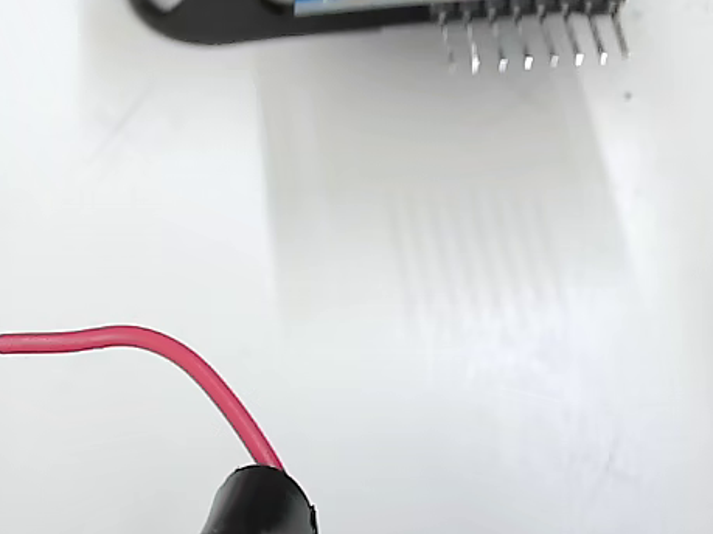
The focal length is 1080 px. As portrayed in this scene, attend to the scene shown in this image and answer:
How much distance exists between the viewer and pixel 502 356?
0.241 meters

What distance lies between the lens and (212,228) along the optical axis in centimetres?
25.6

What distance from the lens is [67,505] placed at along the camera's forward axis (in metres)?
0.228

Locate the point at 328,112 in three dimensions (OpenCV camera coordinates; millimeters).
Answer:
(-7, -39, 270)

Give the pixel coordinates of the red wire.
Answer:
(140, 340)

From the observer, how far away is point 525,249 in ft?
0.827

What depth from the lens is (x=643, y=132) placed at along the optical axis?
0.268 m

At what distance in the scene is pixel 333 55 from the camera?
27.7 centimetres

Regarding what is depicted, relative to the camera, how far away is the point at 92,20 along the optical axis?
28.5 centimetres

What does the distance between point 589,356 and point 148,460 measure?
10.2cm

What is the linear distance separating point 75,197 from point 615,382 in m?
0.139

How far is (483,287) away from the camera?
248mm

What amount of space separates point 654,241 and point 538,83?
5.2cm

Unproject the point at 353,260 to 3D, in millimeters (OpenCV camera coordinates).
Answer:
(-1, -2, 252)

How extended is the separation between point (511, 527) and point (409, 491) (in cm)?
2.4
